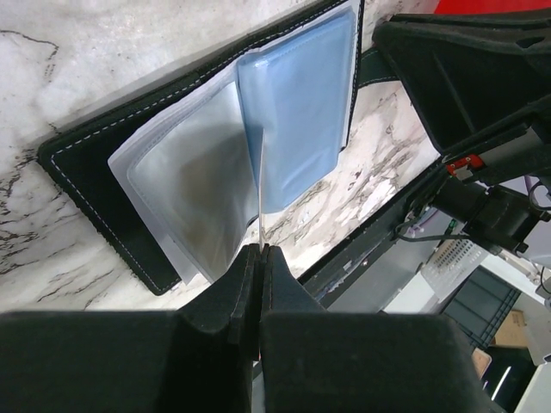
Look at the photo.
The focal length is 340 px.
### Let me know the depth of the point at (175, 294).
Options: 421 mm | 895 mm | 198 mm | 1902 mm
198 mm

### How far away from the viewer does the point at (122, 292) sit?
Options: 77 mm | 166 mm
166 mm

### Depth estimate for the point at (479, 30), please.
Options: 160 mm | 298 mm | 86 mm | 554 mm
160 mm

### From the camera's point of view, is the point at (95, 201) more than 49 mm away?
Options: No | Yes
Yes

